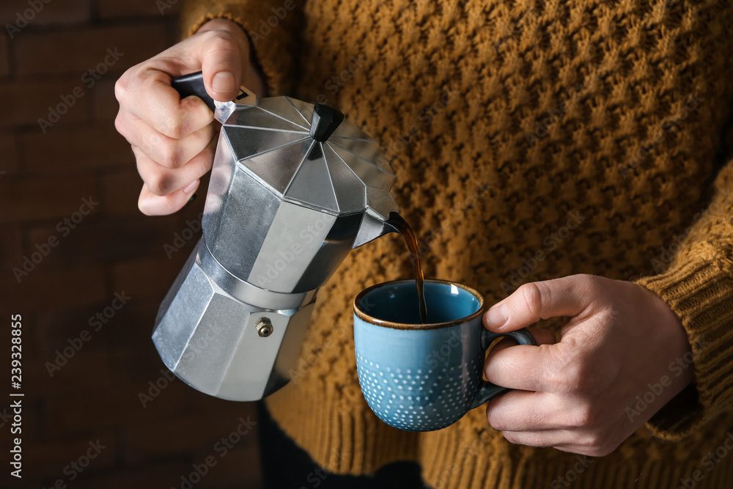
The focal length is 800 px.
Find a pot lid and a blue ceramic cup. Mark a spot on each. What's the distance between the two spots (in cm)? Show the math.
Pot lid: at (310, 157), depth ≈ 45.7 cm
Blue ceramic cup: at (423, 353), depth ≈ 45.9 cm
Offset in the image plane ≈ 12.9 cm
Depth offset = 45.9 - 45.7 = 0.2 cm
Straight-line distance = √(offset in the image plane² + depth offset²) = √(12.9² + 0.2²) = 12.9 cm
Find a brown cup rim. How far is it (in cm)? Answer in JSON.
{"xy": [416, 325], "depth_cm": 45.1}
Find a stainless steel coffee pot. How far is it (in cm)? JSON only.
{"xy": [269, 239], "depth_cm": 46.7}
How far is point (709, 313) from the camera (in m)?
0.501
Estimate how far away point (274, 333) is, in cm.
52.3
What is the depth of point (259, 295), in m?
0.498
